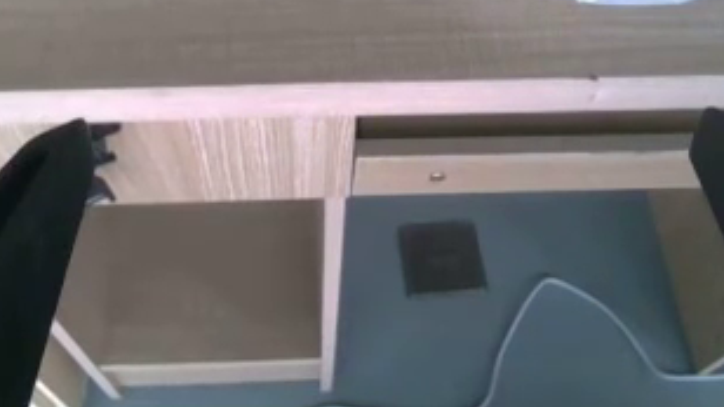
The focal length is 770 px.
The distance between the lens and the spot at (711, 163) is 0.128 meters.
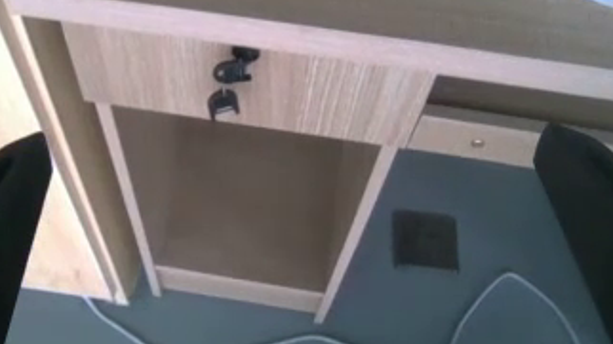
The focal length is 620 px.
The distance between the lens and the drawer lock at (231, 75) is 0.457 meters.
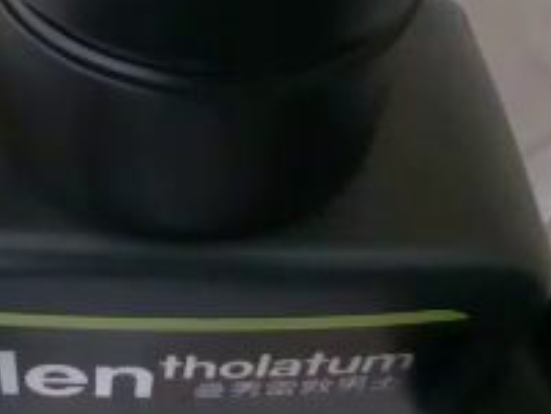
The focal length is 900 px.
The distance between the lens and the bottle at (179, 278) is 0.078 meters.
